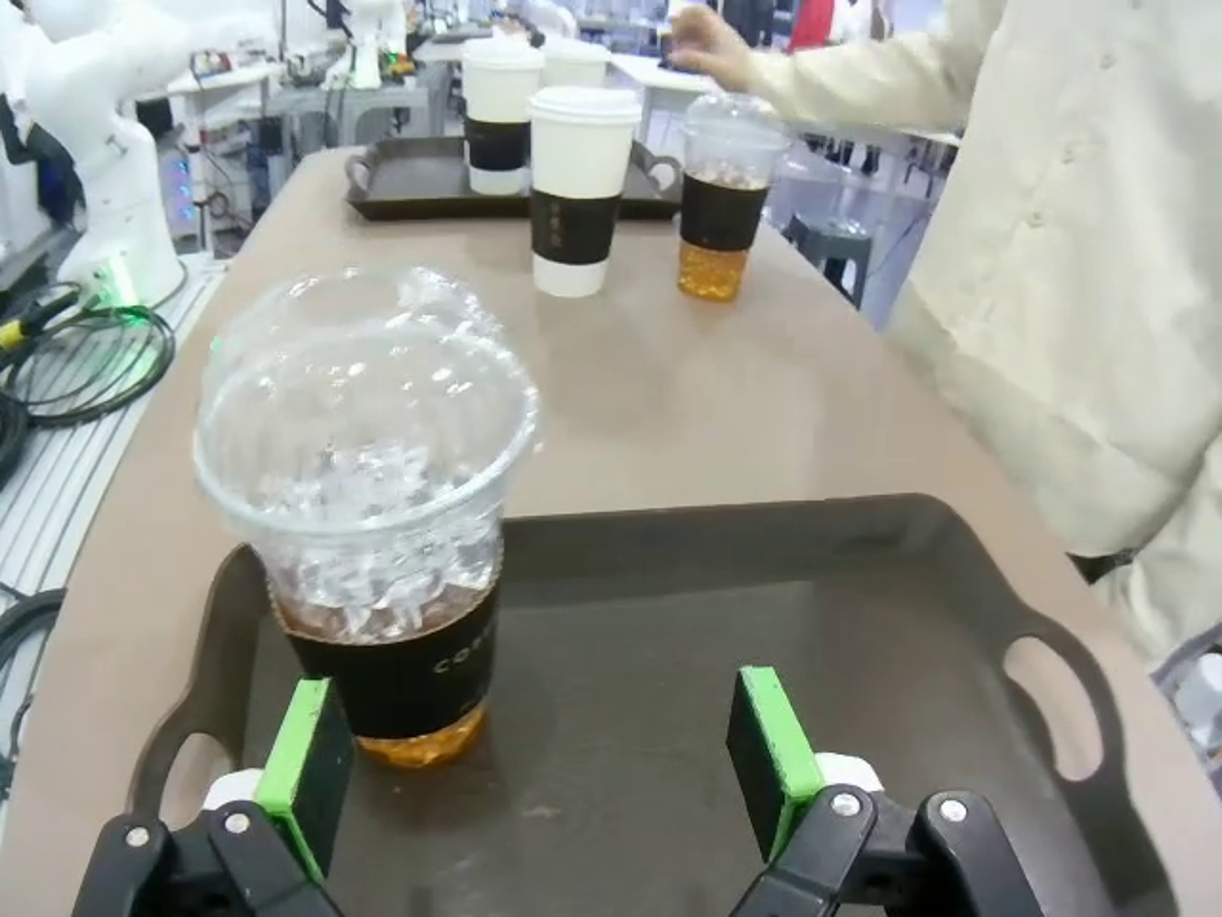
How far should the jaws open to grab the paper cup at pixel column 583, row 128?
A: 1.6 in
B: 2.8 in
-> B: 2.8 in
